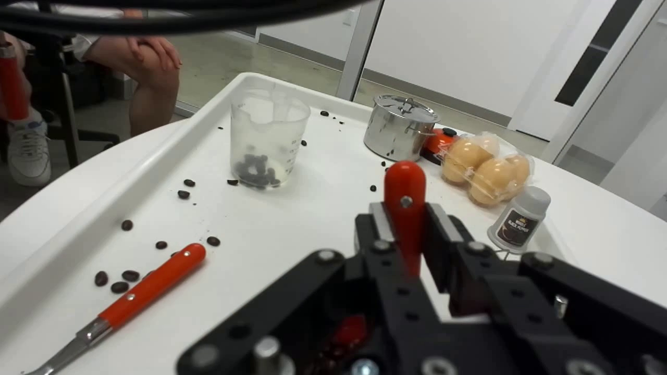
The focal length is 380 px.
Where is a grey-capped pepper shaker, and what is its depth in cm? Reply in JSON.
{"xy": [521, 222], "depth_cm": 40.9}
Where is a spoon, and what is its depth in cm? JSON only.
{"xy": [405, 208], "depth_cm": 16.2}
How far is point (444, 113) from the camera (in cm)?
290.2
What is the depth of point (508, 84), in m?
2.853
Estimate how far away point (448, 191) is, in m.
0.506
